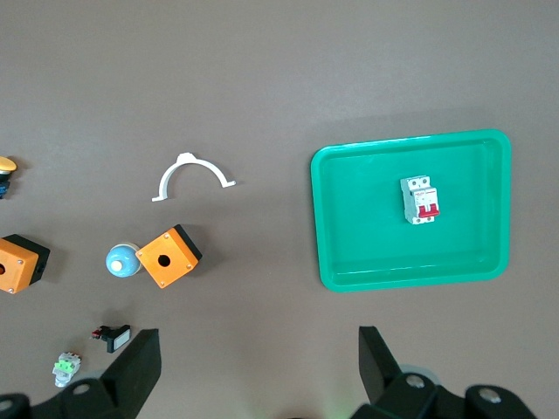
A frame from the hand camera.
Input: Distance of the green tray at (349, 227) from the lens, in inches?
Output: I'd estimate 24.1 in.
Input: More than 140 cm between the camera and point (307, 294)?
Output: no
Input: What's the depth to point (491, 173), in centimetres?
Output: Close to 57.5 cm.
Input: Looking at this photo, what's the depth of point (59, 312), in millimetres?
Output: About 670 mm from the camera.
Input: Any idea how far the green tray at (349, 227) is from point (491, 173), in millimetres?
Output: I get 257 mm.
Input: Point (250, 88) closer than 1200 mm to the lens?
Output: yes
